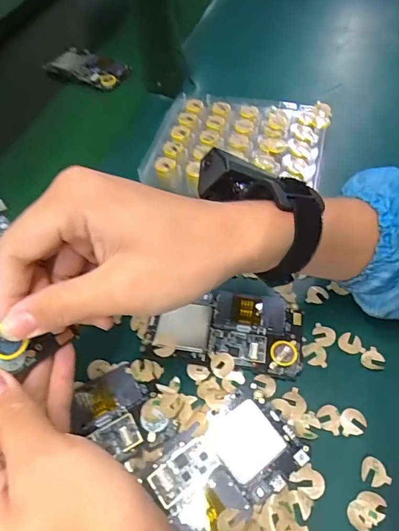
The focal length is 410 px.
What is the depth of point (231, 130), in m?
0.412
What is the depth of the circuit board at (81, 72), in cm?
57.2
